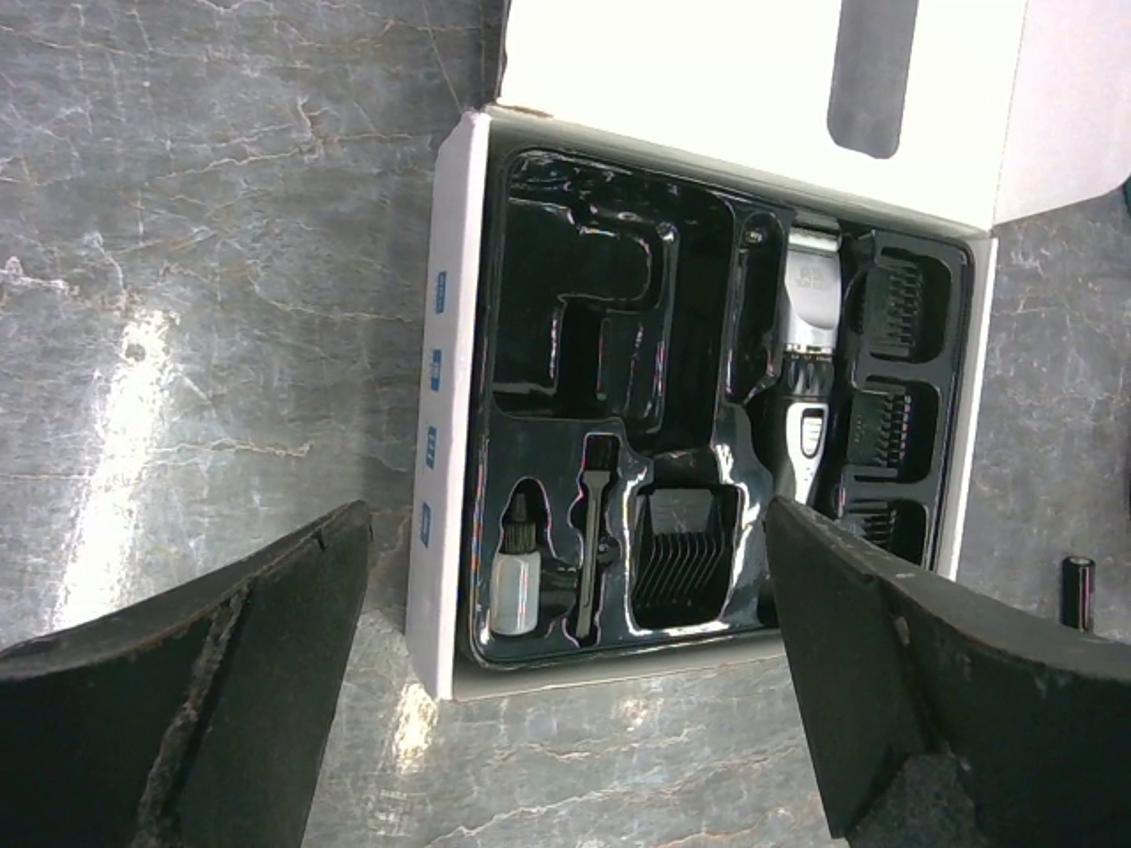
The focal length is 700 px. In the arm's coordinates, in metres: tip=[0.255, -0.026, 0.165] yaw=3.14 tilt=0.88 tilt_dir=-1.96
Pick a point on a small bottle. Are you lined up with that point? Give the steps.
Small bottle: pixel (516, 569)
Spot straight below the gripper: (453, 459)
Offset right in the picture ≈ 0.026 m
Offset up in the picture ≈ -0.045 m
Picture right, in the arm's axes = (cos(yaw), sin(yaw)) = (cos(3.14), sin(3.14)) = (-1.000, 0.002)
Picture up, in the arm's axes = (-sin(yaw), cos(yaw)) = (-0.002, -1.000)
Move = offset right × picture right + offset up × picture up = 0.026 × (-1.000, 0.002) + (-0.045) × (-0.002, -1.000) = (-0.026, 0.045) m
New position = tip + move = (0.255, -0.026) + (-0.026, 0.045) = (0.229, 0.019) m
Distance to move = √((-0.026)² + 0.045²) = 0.052 m
Lined up (within 0.02 m)? 0.052 ≥ 0.02, so no
